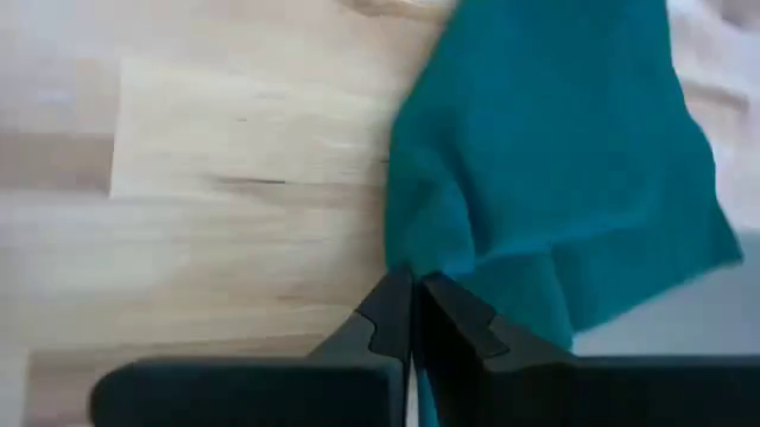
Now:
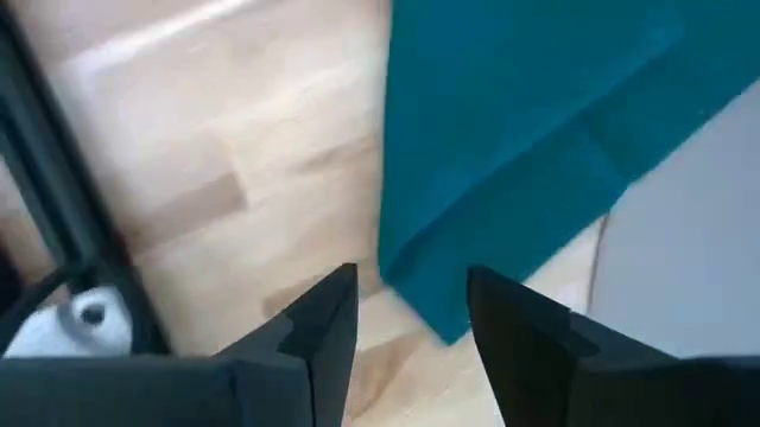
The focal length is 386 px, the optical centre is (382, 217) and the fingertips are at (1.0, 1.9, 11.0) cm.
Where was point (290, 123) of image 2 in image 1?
[229, 120]
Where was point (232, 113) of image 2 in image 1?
[155, 64]
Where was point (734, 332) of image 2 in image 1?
out of view
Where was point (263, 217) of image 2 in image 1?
[125, 220]
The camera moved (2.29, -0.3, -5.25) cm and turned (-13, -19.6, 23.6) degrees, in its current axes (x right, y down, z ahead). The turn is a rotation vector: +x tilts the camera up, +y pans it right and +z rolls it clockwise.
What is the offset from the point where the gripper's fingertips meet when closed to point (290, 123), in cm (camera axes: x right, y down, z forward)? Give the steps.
Same point in image 1: (229, 120)
Lens distortion: small
Without the rotation = (229, 120) rotated by (13, 19.6, -23.6) degrees = (318, 79)
Parallax in y = 79 - 123 = -44 px
Pixels from centre = 79 - 217 = -138 px
Depth = (focal length * move down - pixels from centre * move ahead) / parallax = (386 * (-0.3) - (-138) * (-5.25)) / (-44) = (-115.8 - 724.5) / (-44) = -840.3 / (-44) = 19.1 cm
Right of the camera = (x - centre x) * depth / focal length = (290 - 382) * 19.1 / 386 = -4.6 cm
Down from the camera = (y - centre y) * depth / focal length = (123 - 217) * 19.1 / 386 = -4.7 cm
From the fingertips = (right, down, depth) - fingertips = (-4.6, -4.7, 19.1) - (1.0, 1.9, 11.0) = (-5.6, -6.6, 8.1) cm
Between the fingers? no
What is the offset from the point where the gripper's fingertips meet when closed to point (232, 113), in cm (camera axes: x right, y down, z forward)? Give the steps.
Same point in image 1: (155, 64)
Lens distortion: small
Without the rotation = (155, 64) rotated by (13, 19.6, -23.6) degrees = (240, 63)
Parallax in y = 63 - 113 = -50 px
Pixels from centre = 63 - 217 = -154 px
Depth = (focal length * move down - pixels from centre * move ahead) / parallax = (386 * (-0.3) - (-154) * (-5.25)) / (-50) = (-115.8 - 808.5) / (-50) = -924.3 / (-50) = 18.5 cm
Right of the camera = (x - centre x) * depth / focal length = (232 - 382) * 18.5 / 386 = -7.2 cm
Down from the camera = (y - centre y) * depth / focal length = (113 - 217) * 18.5 / 386 = -5.0 cm
From the fingertips = (right, down, depth) - fingertips = (-7.2, -5.0, 18.5) - (1.0, 1.9, 11.0) = (-8.2, -6.9, 7.5) cm
Between the fingers? no
